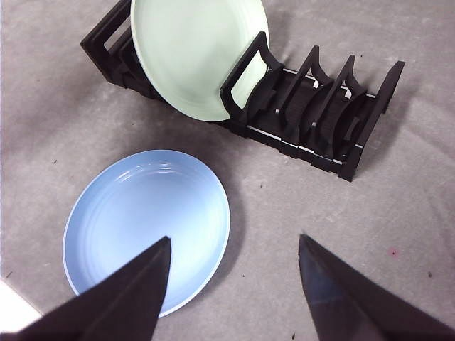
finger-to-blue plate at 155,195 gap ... 29.9 cm
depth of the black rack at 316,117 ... 33.4 cm
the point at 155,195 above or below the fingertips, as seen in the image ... above
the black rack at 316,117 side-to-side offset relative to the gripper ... 8.6 cm to the right
